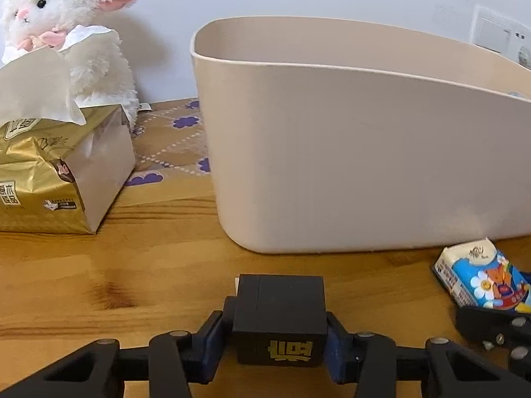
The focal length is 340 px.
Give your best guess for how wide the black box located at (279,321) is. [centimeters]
3.7 cm

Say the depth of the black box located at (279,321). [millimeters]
130 mm

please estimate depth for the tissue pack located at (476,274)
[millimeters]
166 mm

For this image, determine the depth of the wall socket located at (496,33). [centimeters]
39.2 cm

